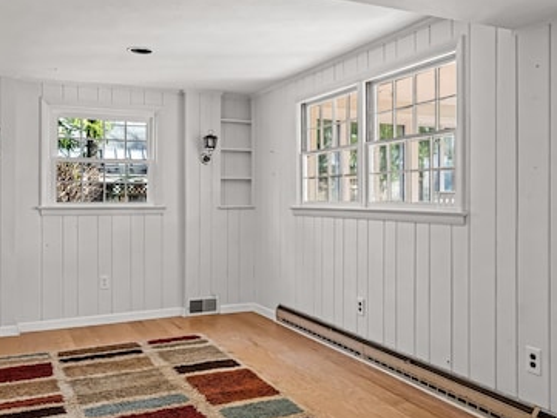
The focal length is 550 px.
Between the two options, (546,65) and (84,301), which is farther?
(84,301)

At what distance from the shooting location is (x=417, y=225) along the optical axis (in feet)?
12.3

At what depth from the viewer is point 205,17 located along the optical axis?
3.47 m

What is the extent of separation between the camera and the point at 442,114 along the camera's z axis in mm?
3625

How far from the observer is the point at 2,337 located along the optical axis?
195 inches

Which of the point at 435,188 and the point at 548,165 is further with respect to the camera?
the point at 435,188

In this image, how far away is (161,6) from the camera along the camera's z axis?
3272 millimetres

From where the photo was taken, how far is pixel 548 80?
2835mm

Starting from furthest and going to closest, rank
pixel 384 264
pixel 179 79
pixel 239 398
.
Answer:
pixel 179 79
pixel 384 264
pixel 239 398

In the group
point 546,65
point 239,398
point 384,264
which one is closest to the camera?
point 546,65

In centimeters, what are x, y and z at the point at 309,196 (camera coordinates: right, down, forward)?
(29, -12, 525)

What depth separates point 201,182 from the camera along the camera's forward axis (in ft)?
19.2

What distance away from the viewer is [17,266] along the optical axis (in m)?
5.13

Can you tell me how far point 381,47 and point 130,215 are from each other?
303 centimetres

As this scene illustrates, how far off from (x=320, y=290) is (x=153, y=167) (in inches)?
87.3

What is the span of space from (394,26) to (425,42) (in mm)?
243

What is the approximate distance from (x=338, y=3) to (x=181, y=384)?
8.64ft

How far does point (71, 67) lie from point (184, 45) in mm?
1238

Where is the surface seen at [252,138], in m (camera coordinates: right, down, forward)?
(-0.30, -0.80, 6.19)

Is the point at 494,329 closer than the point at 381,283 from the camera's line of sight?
Yes

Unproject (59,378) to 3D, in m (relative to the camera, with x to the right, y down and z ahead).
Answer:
(-1.53, 1.18, 3.82)

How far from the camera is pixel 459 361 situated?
11.2ft

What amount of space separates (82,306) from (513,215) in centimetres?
409
